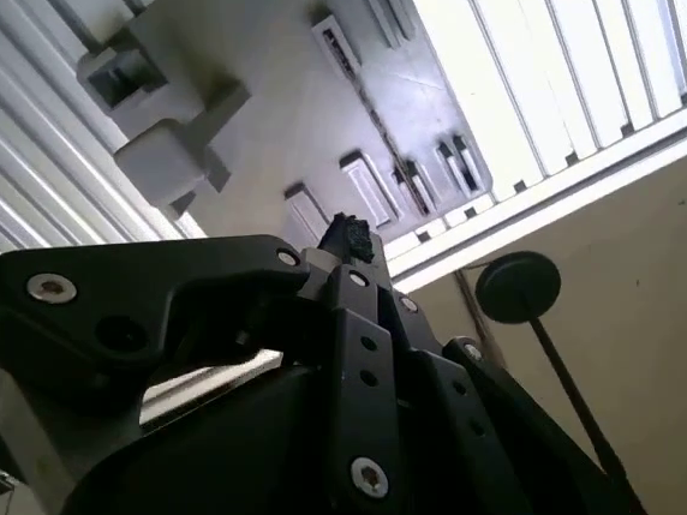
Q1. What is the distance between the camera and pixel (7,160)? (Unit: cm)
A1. Around 34.0cm.

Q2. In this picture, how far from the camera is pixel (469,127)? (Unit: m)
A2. I'd say 0.324m.

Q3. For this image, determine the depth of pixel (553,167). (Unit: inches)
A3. Pixel (553,167) sits about 13.6in away.

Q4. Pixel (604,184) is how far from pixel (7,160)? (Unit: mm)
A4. Roughly 436mm.

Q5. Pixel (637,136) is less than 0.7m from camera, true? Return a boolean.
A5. True

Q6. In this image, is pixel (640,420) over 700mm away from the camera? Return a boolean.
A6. True

